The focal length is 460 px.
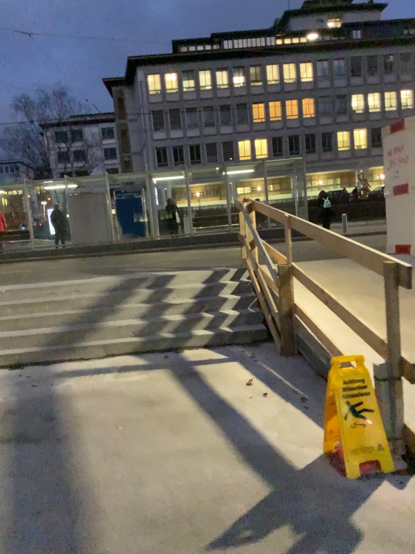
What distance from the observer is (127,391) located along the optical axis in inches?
168

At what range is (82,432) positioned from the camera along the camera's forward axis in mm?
3406

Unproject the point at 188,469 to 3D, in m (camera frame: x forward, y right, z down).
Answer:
(2.73, -0.11, 1.18)

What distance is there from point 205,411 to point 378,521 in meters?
1.73

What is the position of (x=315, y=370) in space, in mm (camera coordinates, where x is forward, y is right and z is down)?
(4301, 1024, 930)

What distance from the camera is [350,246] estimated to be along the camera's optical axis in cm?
316

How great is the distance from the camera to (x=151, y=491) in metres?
2.52

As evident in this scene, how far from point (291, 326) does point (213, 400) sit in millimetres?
1411

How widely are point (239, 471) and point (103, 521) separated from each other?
80cm

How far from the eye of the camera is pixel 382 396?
2.66 meters

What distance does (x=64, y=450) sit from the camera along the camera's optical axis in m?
3.14

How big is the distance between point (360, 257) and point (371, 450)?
1.15 meters

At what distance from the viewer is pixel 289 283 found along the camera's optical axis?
486 centimetres

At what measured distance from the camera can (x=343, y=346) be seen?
13.3ft

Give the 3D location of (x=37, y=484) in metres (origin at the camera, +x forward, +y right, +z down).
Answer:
(2.70, -1.00, 1.26)

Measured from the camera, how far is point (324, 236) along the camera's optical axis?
3521mm

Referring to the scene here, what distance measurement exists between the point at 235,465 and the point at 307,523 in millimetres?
683
